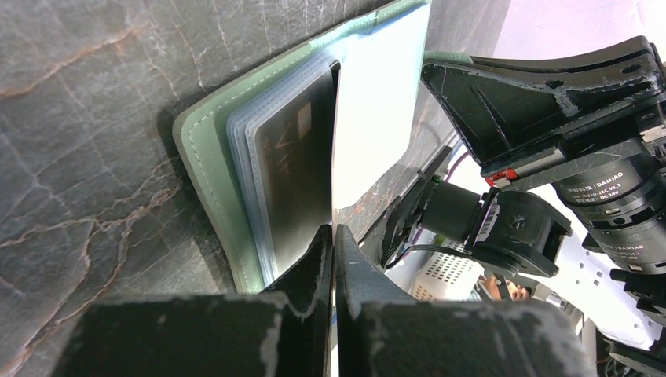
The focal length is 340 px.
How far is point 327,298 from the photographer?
0.08m

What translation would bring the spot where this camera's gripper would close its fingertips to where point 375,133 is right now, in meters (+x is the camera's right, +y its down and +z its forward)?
(0.022, -0.048, 0.030)

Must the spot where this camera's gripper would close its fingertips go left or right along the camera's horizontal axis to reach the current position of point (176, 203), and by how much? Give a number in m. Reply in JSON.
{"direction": "left", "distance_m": 0.044}

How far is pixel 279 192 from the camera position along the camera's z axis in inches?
4.70

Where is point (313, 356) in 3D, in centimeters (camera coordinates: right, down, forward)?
(-0.4, 2.7, 5.6)

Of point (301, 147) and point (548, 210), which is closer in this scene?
point (301, 147)

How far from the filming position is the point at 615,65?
0.596 ft

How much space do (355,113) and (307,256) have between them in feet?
0.24

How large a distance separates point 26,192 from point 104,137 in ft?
0.06

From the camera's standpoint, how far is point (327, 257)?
0.10 m

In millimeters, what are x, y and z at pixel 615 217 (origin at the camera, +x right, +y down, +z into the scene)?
(175, 17, 213)

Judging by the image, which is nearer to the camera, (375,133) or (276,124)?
(276,124)

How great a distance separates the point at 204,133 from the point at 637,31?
624 mm

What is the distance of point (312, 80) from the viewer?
0.12m

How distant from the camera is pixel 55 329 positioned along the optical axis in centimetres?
7.9

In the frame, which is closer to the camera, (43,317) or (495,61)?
(43,317)

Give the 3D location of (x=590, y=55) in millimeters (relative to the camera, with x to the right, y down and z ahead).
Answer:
(148, -79, 198)

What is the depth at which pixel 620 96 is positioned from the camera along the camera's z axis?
175 millimetres

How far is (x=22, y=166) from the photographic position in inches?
2.41

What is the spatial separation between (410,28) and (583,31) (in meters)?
0.49

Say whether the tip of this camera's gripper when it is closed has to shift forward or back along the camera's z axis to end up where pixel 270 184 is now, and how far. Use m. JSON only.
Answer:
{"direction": "back", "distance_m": 0.036}

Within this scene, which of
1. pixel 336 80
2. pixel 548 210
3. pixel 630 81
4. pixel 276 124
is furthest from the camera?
pixel 548 210

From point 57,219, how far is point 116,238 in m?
0.01

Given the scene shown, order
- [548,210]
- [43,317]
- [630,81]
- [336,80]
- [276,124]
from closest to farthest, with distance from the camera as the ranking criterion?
[43,317] < [276,124] < [336,80] < [630,81] < [548,210]

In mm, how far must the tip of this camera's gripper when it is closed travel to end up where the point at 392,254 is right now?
213

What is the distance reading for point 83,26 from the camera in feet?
0.20

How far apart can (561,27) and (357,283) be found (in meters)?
0.60
